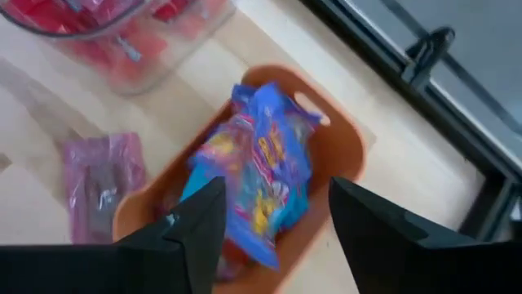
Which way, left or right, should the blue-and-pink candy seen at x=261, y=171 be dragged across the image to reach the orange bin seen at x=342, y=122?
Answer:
right
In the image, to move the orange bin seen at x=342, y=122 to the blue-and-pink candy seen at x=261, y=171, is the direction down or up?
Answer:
down
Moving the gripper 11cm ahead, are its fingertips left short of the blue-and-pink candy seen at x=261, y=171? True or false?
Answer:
False.
